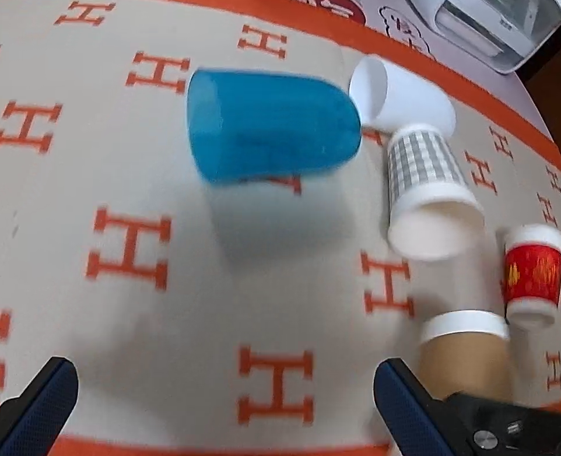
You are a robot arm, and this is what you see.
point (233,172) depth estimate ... 20.5 cm
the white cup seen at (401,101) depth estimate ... 26.7 cm
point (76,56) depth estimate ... 23.1 cm
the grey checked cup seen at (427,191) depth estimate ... 21.6 cm
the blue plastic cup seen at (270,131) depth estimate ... 19.8 cm
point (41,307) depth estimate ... 15.5 cm
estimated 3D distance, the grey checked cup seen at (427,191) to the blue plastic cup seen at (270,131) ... 10.5 cm
